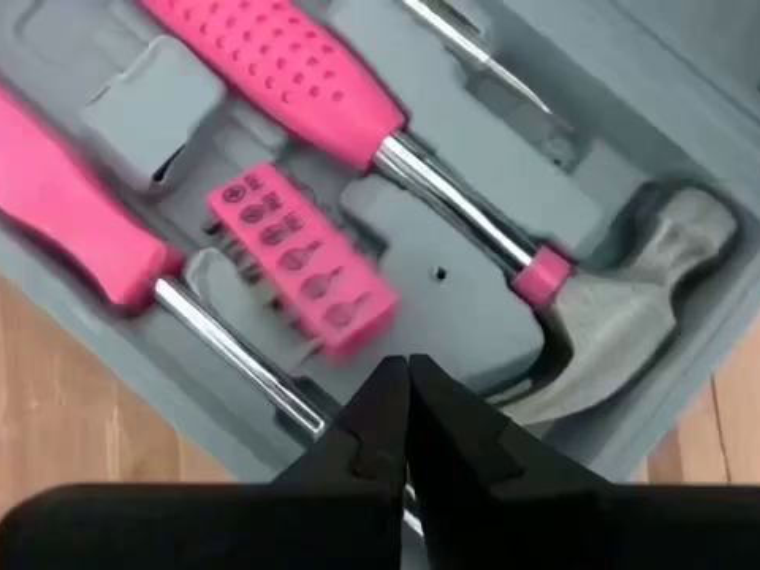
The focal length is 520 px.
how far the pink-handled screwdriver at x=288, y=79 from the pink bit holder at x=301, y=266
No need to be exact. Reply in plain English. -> Around 0.04 meters, point to point.
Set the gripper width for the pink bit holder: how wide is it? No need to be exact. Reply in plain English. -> I'd put it at 0.02 meters.
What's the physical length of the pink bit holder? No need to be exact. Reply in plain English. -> Around 0.04 meters long.
